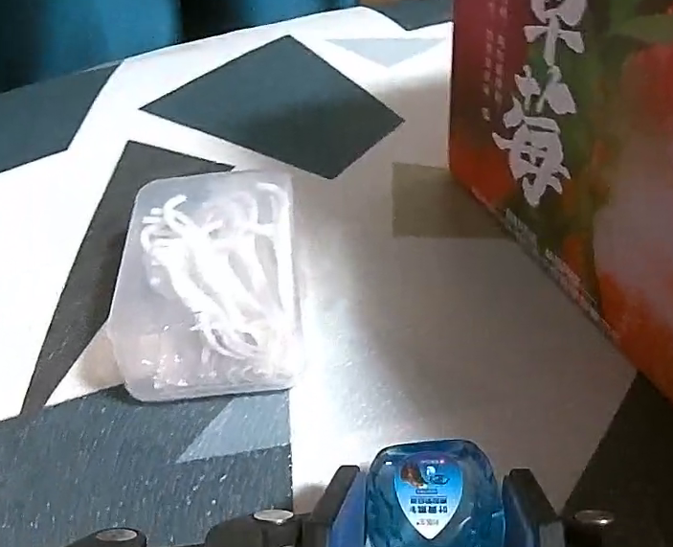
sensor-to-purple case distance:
not in the image
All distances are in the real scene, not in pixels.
Distance (pixel (634, 301), pixel (511, 120)):
7 cm
closer one (pixel (207, 353), pixel (323, 313)):
pixel (207, 353)
blue bottle pixel:
(433, 520)
